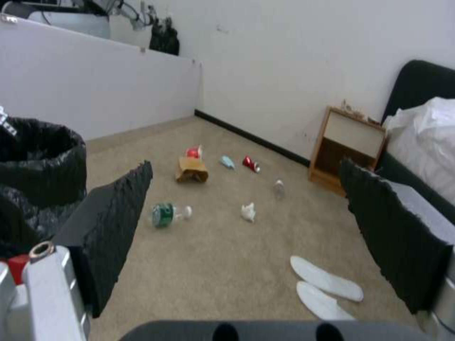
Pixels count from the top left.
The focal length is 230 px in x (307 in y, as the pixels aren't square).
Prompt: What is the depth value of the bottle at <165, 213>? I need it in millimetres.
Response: 840

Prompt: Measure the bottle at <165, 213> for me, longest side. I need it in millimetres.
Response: 170

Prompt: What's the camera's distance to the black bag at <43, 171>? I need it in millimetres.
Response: 446

